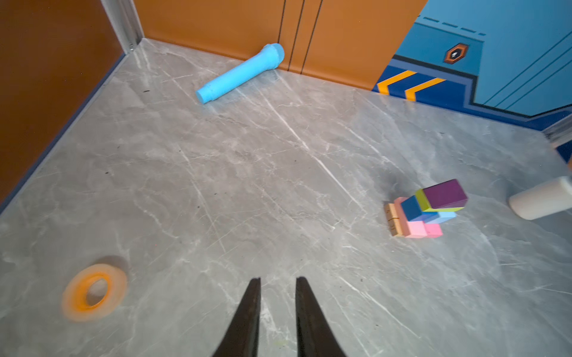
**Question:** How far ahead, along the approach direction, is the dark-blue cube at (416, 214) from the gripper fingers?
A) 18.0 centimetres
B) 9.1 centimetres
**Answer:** A

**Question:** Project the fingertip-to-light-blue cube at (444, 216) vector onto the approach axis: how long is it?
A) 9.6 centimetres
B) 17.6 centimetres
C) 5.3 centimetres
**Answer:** B

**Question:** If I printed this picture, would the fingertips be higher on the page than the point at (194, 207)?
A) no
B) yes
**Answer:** A

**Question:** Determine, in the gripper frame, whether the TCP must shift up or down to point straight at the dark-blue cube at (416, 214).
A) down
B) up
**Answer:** A

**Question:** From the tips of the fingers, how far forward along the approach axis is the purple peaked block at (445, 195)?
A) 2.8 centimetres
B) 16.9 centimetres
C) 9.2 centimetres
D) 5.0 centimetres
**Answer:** B

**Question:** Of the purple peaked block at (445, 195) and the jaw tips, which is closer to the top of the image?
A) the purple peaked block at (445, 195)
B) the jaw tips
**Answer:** A

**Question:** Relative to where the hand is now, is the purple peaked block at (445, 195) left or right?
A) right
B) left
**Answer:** A

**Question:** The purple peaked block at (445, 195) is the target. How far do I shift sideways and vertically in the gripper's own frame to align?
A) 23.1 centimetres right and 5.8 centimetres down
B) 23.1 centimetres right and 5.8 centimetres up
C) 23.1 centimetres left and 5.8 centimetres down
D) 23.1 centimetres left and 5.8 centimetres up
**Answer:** A

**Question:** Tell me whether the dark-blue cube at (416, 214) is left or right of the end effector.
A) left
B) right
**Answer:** B

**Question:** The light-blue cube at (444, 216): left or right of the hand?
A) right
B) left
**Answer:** A

